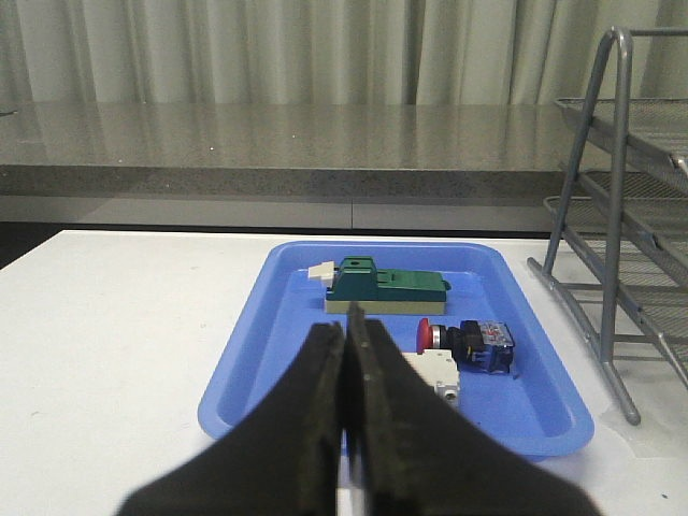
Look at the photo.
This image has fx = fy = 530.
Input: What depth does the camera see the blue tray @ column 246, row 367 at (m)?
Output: 0.418 m.
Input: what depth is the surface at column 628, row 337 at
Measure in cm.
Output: 46.4 cm.
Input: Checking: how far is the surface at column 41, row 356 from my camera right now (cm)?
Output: 46.7 cm.
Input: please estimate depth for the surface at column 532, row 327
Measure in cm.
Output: 44.7 cm.
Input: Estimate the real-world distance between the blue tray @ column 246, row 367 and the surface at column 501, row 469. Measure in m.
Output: 0.377 m.
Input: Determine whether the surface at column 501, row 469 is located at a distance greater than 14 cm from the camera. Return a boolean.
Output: False
